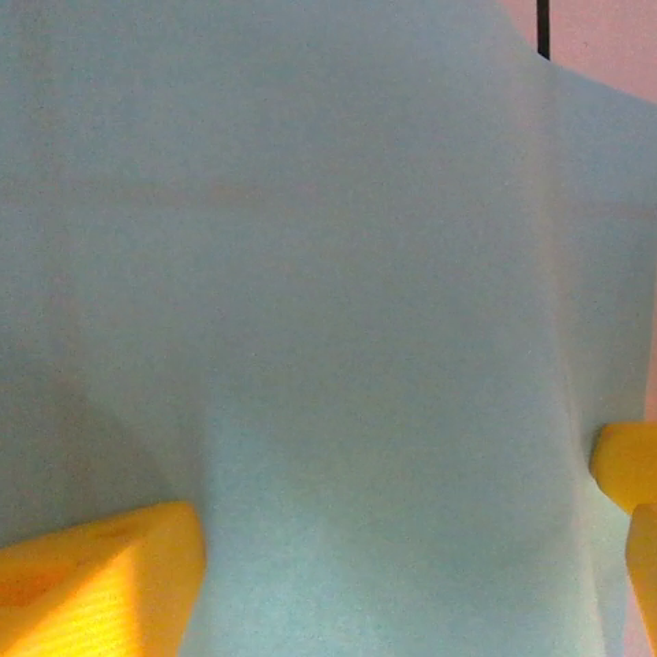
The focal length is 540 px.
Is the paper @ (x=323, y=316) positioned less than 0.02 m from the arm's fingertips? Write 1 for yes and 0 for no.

0

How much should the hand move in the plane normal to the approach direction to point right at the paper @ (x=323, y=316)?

0.017 m to the left, 0.029 m up

